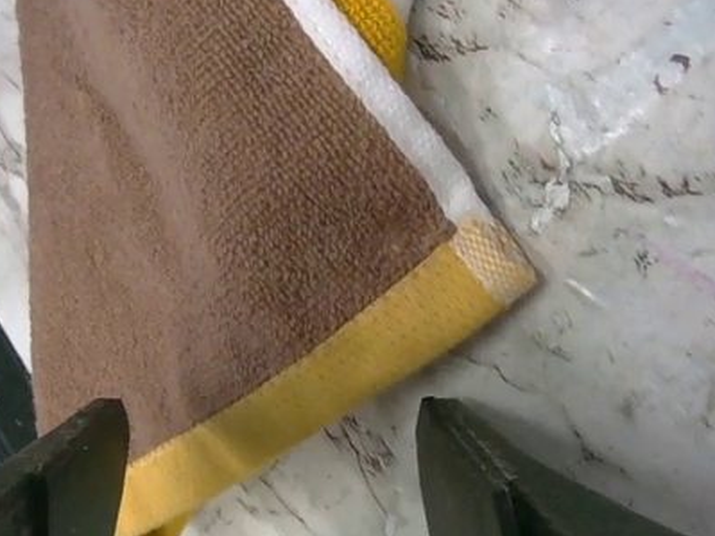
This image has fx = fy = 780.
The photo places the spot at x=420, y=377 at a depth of 6in.
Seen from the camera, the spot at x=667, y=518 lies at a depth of 5in.
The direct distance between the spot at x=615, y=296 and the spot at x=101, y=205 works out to 4in.
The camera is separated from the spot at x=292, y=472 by 7in.
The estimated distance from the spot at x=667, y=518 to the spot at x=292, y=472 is 3in.
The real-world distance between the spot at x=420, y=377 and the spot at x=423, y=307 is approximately 1in.
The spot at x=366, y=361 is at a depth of 6in.
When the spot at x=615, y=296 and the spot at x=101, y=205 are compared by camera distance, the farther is the spot at x=101, y=205.
